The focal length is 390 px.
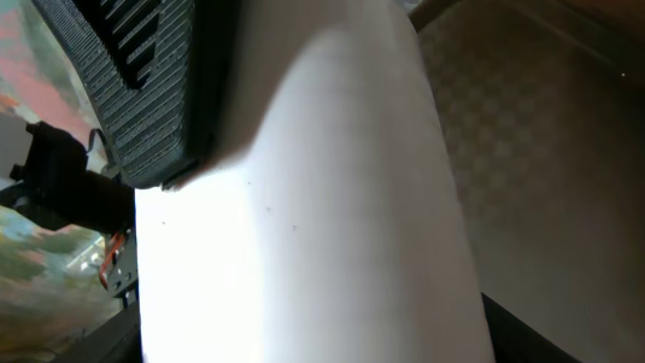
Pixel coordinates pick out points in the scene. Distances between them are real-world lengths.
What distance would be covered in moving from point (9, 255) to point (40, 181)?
118.4 cm

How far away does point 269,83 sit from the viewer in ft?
0.197

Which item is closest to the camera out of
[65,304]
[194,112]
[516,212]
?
[194,112]

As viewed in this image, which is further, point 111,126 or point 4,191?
point 4,191

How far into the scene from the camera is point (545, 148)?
0.923 ft

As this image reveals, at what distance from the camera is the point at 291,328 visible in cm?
4.9

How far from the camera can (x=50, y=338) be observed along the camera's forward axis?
1.662 metres

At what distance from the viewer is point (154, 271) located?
60mm

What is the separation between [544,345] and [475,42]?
1.068 feet

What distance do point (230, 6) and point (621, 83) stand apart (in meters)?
0.308

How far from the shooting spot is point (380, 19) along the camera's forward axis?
0.074 m

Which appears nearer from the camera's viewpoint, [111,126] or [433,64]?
[111,126]

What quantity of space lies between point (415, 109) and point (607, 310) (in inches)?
9.21

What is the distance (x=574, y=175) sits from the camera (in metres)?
0.267

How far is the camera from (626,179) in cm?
25.2

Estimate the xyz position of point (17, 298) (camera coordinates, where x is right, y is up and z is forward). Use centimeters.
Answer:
(-114.0, -43.8, 139.5)

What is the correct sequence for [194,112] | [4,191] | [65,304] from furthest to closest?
[65,304], [4,191], [194,112]

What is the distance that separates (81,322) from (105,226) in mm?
1608

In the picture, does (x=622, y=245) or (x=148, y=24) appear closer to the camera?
(x=148, y=24)

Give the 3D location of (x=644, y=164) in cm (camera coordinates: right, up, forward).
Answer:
(19.7, 1.1, 25.1)

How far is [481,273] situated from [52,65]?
0.953 metres

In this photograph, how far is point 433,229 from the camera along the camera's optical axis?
62 millimetres

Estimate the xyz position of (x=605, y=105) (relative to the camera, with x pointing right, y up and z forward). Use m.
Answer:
(0.191, 0.052, 0.273)
